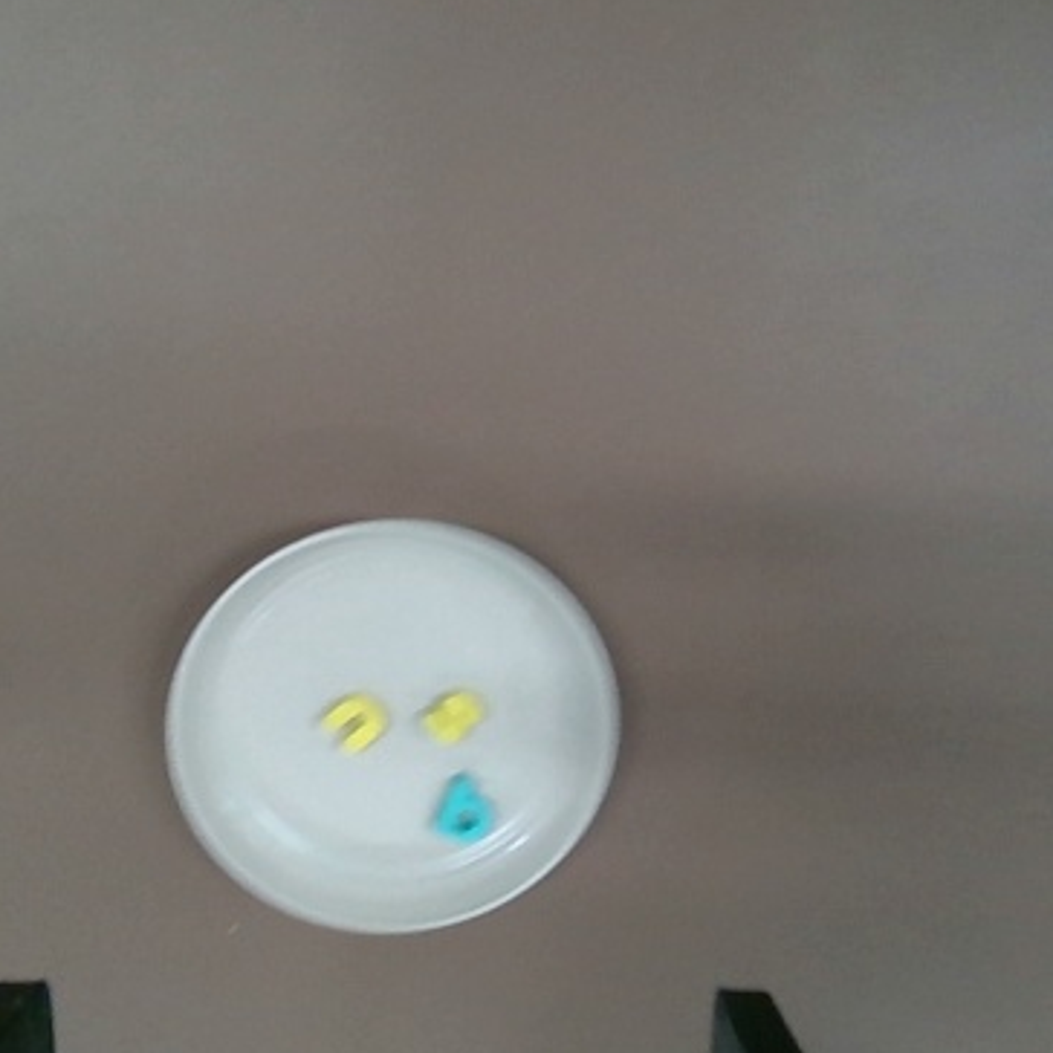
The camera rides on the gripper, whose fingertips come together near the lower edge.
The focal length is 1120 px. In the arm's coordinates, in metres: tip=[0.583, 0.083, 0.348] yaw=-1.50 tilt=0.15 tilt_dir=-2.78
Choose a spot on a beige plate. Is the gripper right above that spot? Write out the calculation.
Beige plate: pixel (282, 779)
Going straight down, the gripper lands at: (399, 543)
Error right in the image ≈ -0.058 m
Error up in the image ≈ -0.112 m
Image right, in the arm's axes = (cos(yaw), sin(yaw)) = (cos(-1.50), sin(-1.50)) = (0.071, -0.997)
Image up, in the arm's axes = (-sin(yaw), cos(yaw)) = (0.997, 0.071)
Move = error right · image right + error up · image up = -0.058 · (0.071, -0.997) + (-0.112) · (0.997, 0.071) = (-0.116, 0.050) m
Goal = tip + move = (0.583, 0.083) + (-0.116, 0.050) = (0.467, 0.133) m
Distance to move = √((-0.116)² + 0.050²) = 0.126 m
Lined up (within 0.02 m)? 0.126 ≥ 0.02, so no
